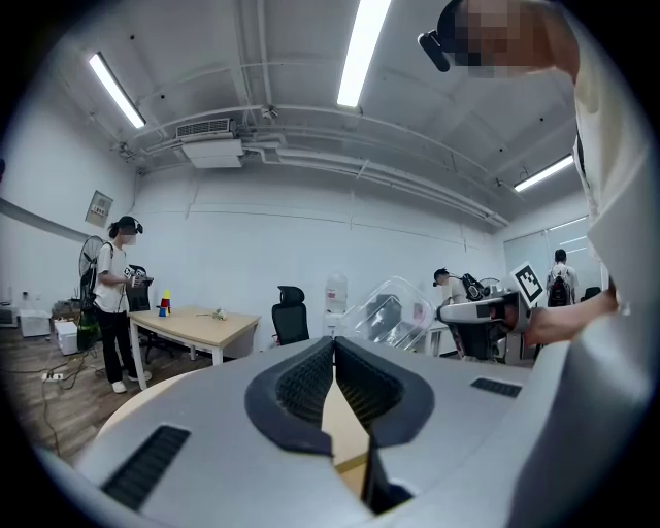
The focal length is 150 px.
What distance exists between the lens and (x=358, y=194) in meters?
2.35

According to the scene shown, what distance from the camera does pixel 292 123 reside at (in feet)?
6.00

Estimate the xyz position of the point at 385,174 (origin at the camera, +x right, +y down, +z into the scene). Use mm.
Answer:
(766, -1230, 1955)

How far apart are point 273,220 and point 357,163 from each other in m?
1.36

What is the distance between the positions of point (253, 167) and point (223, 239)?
4.290 feet

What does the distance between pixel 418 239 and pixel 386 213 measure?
688 mm

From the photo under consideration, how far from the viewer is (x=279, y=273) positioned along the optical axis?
6.500 ft

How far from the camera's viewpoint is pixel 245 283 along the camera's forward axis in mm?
1900

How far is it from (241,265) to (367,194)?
85.50 inches

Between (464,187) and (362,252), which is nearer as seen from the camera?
(362,252)

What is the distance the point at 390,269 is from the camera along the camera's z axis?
2.20 metres

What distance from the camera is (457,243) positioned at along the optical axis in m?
2.54

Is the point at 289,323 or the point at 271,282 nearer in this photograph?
the point at 289,323

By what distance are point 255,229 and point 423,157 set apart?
2853 millimetres

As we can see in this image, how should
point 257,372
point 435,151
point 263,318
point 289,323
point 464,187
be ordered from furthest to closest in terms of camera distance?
point 464,187, point 435,151, point 263,318, point 289,323, point 257,372

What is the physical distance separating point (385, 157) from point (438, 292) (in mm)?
2461

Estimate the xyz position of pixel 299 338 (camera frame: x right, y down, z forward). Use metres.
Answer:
(-0.264, 0.656, 1.242)

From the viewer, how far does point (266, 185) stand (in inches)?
85.84

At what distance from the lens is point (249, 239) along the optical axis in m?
2.00

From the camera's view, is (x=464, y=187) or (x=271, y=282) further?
(x=464, y=187)

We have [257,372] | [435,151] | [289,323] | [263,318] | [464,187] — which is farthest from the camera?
[464,187]

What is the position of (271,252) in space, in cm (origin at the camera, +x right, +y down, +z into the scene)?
(-78.9, -13.6, 201.5)

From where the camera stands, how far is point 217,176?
6.858 feet
